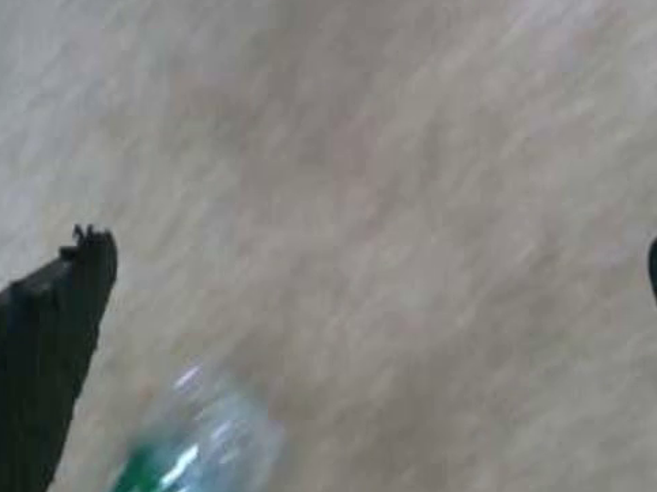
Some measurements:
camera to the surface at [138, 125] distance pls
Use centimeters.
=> 35.5
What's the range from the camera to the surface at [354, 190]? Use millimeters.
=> 345
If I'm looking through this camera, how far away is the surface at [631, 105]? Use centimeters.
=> 34.8
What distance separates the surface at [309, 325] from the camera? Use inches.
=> 13.1
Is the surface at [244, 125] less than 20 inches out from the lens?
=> yes
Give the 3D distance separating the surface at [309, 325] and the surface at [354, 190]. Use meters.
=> 0.057
